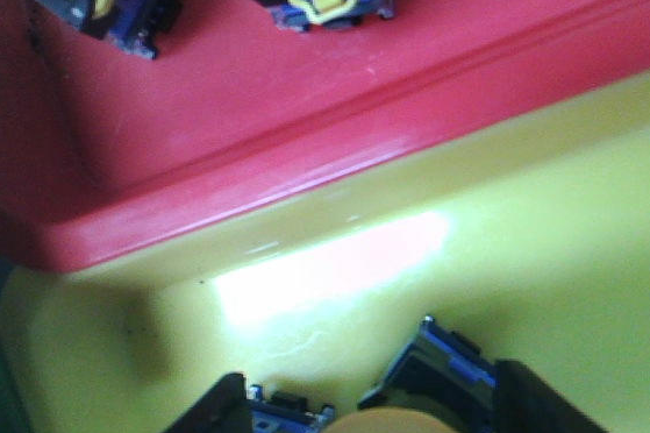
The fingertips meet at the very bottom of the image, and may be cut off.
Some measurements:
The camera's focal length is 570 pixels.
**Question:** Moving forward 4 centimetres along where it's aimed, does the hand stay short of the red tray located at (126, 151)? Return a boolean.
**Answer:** true

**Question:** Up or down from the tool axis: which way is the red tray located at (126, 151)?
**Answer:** It's up in the gripper's frame.

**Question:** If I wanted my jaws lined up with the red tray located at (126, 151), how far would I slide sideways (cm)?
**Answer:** About 8 centimetres to the left, I think.

